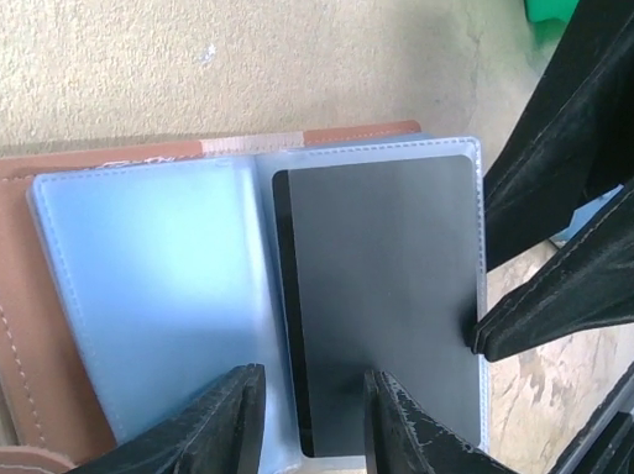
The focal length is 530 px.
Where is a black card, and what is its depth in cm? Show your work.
Position in the image: (377, 220)
Edges: (285, 315), (477, 299)
Size in pixels = √((477 - 285)² + (315 - 299)²) = 193 px
Actual size ≈ 5.4 cm
Distance from the camera = focal length × actual size / size in pixels = 530 × 5.4 / 193 = 14.8 cm
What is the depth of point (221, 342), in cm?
14.0
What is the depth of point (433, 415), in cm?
15.4
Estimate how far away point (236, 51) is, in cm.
15.3
